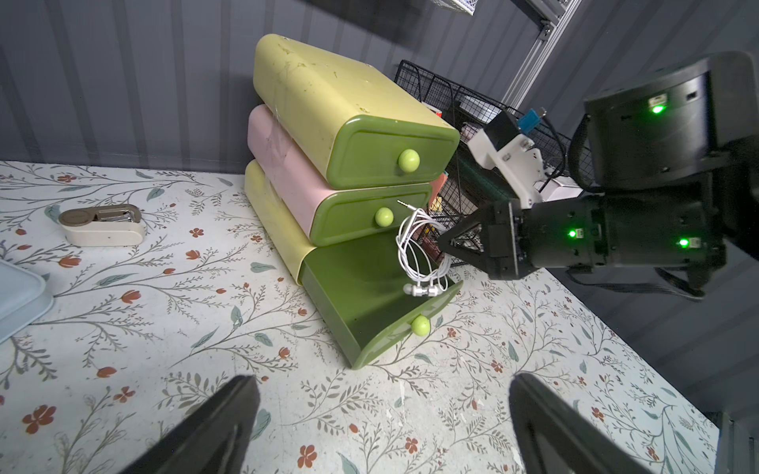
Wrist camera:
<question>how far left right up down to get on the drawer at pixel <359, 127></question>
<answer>Move the gripper 17 millimeters left and 62 millimeters up.</answer>
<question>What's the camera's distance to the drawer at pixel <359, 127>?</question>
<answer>That's 237 millimeters.</answer>
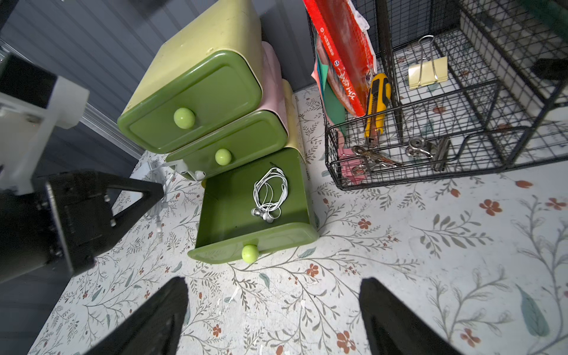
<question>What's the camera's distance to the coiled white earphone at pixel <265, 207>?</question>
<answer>That's 347 millimeters.</answer>
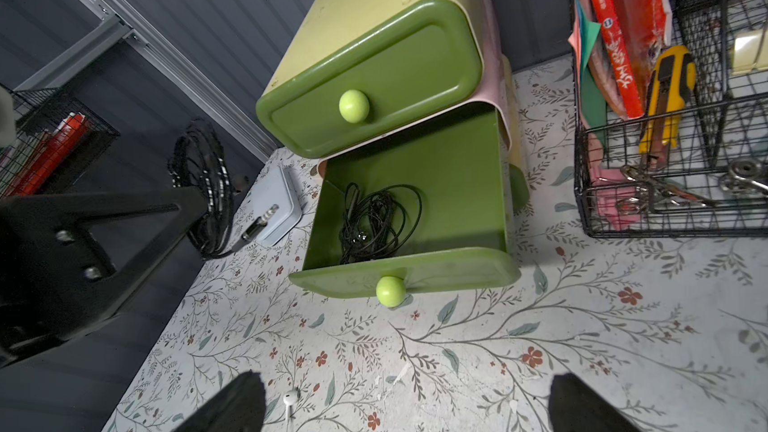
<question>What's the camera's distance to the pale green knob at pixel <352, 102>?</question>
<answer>That's 237 millimeters.</answer>
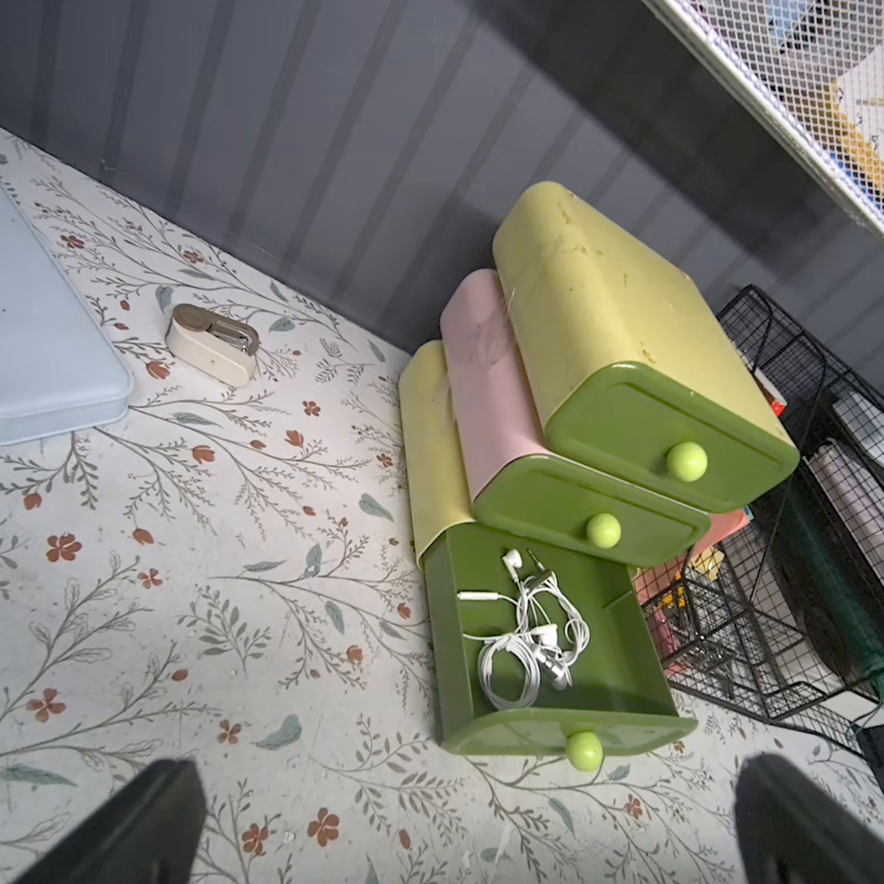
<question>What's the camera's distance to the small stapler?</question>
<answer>That's 424 millimeters.</answer>
